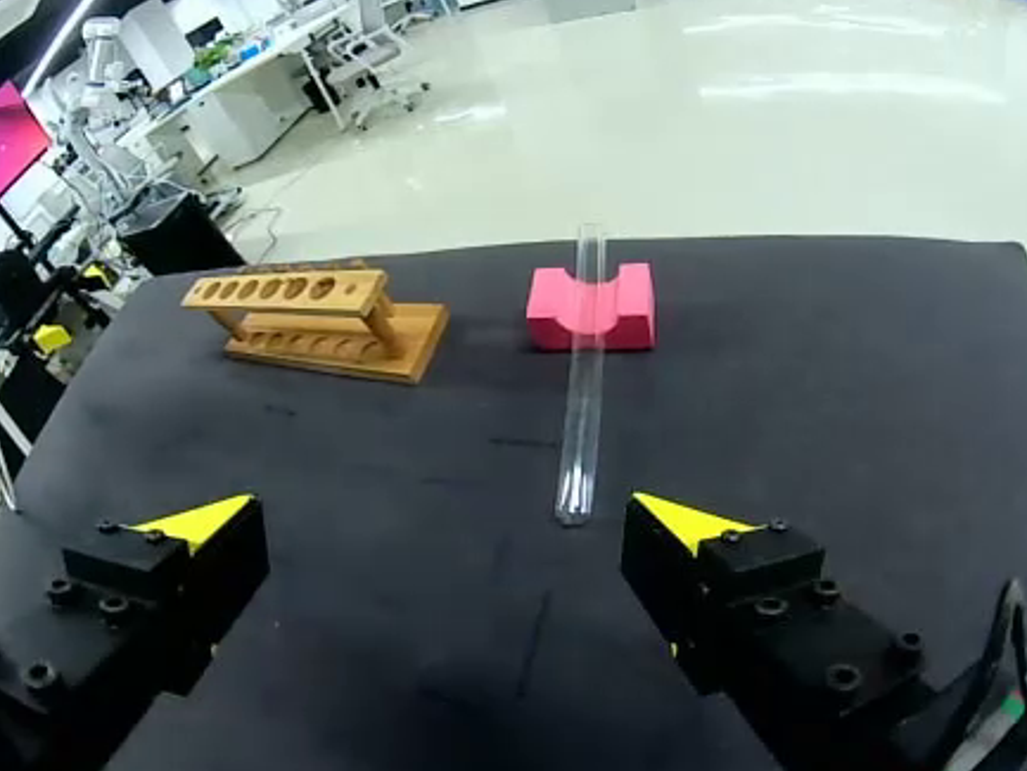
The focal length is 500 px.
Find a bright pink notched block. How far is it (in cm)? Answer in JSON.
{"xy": [622, 309], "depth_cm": 29.7}
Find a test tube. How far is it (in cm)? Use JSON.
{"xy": [587, 368], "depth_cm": 31.1}
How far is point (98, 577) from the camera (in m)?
0.059
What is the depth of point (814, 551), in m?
0.062
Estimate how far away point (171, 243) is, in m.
1.895
